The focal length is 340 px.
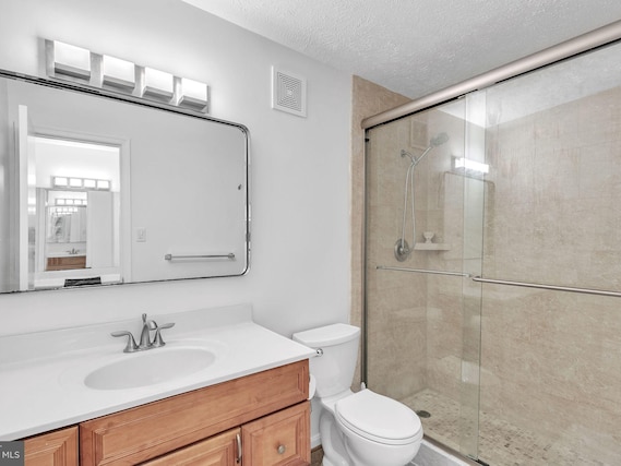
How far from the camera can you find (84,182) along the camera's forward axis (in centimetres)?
132

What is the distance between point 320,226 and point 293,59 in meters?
0.98

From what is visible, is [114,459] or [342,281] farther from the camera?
[342,281]

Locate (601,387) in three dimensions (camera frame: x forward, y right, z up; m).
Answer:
(1.71, 1.41, -0.75)

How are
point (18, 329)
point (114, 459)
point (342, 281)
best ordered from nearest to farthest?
point (114, 459) < point (18, 329) < point (342, 281)

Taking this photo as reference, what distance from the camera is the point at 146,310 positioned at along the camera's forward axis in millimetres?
1468

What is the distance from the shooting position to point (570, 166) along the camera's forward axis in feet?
5.46

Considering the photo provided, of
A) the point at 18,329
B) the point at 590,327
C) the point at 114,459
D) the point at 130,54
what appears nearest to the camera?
the point at 114,459

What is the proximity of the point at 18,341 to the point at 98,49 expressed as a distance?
1165 mm

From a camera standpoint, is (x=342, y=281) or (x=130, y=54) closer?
(x=130, y=54)

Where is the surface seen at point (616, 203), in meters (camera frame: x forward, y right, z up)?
(1.52, 1.32, 0.13)

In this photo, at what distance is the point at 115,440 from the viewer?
0.93 meters

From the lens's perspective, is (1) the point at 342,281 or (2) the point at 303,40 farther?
(1) the point at 342,281

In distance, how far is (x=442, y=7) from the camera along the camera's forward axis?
1.62m

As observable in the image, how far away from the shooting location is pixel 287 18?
1666mm

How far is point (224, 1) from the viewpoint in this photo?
5.07 ft

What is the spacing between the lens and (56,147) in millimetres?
1264

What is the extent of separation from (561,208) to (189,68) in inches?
75.3

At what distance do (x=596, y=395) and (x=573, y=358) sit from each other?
180 millimetres

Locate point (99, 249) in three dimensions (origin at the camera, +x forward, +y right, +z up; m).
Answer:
(1.36, -0.87, -0.07)

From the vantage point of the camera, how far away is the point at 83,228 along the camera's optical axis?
1325 mm

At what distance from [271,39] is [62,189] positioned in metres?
1.29

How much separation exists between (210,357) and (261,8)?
1.60m
